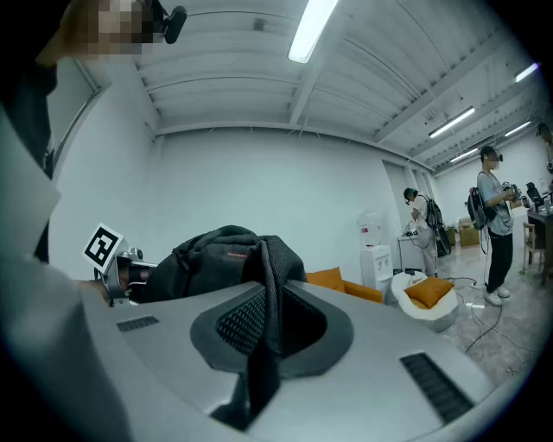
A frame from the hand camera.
Locate a strap and estimate the distance from the camera (centimetres). (272,299), 9 centimetres
At what distance from the camera does the spot at pixel (394,247) appear? It's about 190 centimetres away.
